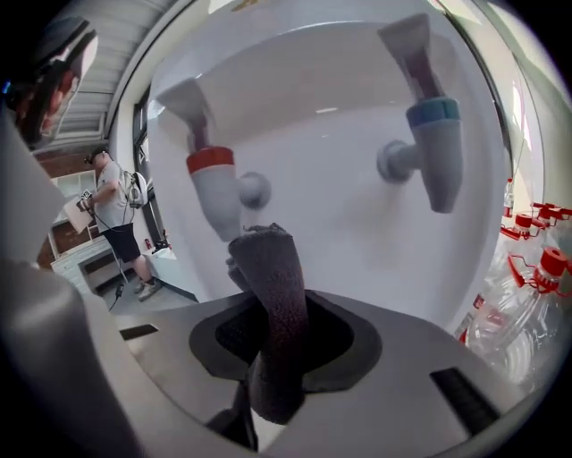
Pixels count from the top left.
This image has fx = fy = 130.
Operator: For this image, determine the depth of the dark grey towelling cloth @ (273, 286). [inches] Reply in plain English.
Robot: From the lens, the dark grey towelling cloth @ (273, 286) is about 3.1 inches away.
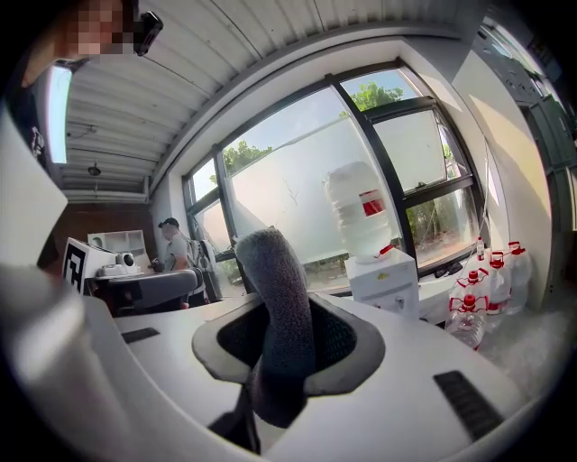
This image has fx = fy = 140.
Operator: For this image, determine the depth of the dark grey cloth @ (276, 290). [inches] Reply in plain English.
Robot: From the lens, the dark grey cloth @ (276, 290) is about 2.8 inches away.
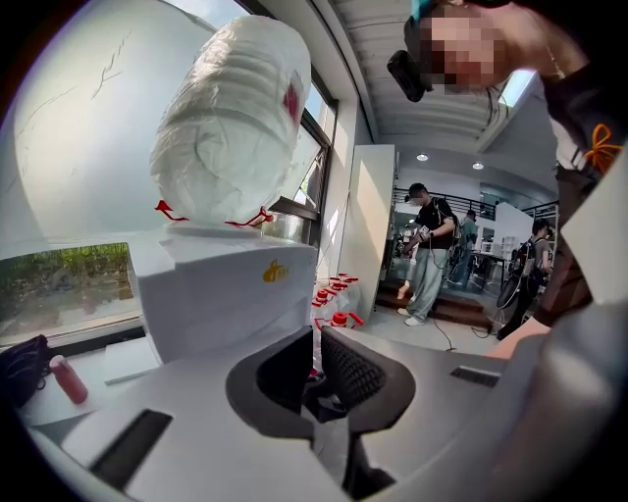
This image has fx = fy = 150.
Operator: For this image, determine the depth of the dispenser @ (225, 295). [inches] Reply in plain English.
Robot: From the lens, the dispenser @ (225, 295) is about 4.9 inches away.
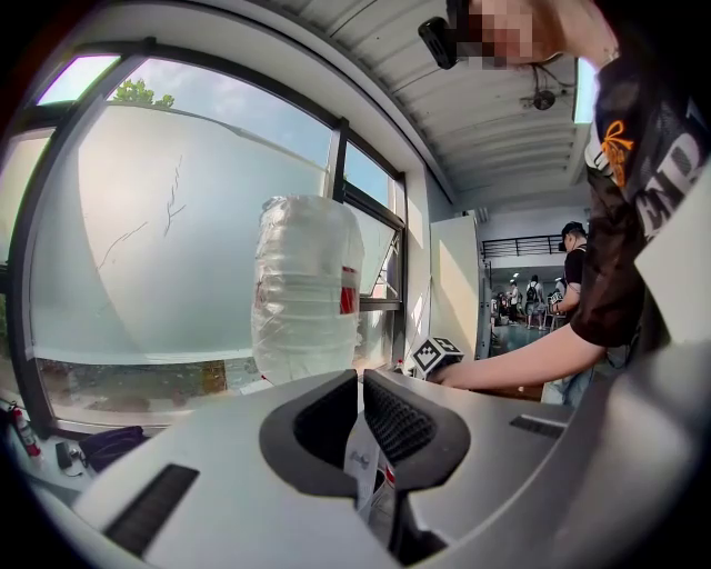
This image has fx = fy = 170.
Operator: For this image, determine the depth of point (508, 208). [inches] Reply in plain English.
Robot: From the lens, point (508, 208) is about 171.1 inches away.
